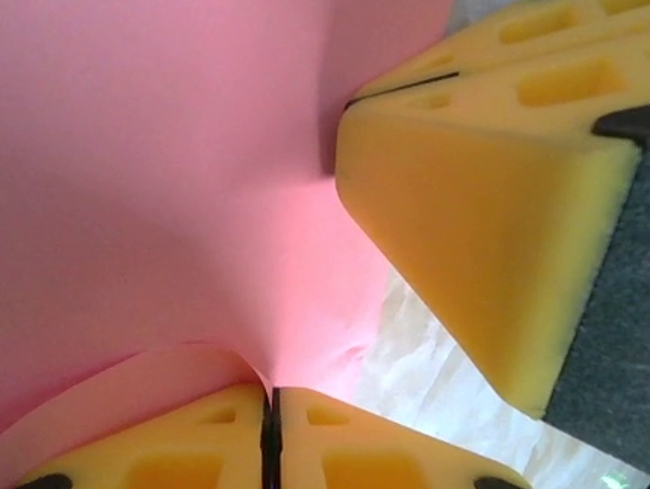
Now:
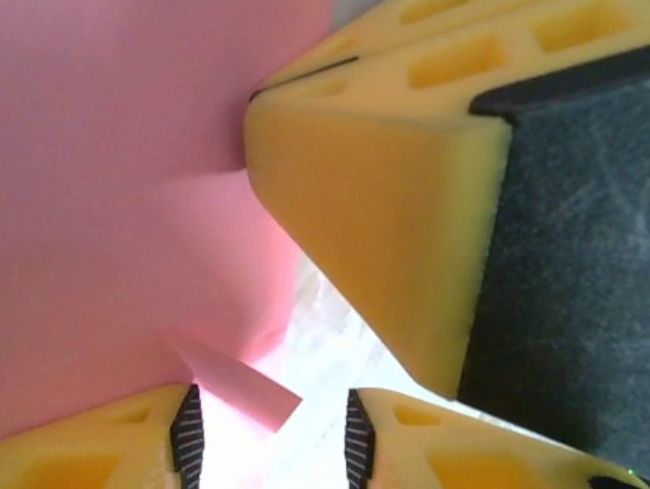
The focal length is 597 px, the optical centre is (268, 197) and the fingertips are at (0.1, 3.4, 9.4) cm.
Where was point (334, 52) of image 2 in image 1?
[432, 66]
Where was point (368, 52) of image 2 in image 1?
[469, 68]
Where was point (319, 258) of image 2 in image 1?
[406, 268]
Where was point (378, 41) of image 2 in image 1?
[479, 58]
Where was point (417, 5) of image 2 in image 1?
[518, 25]
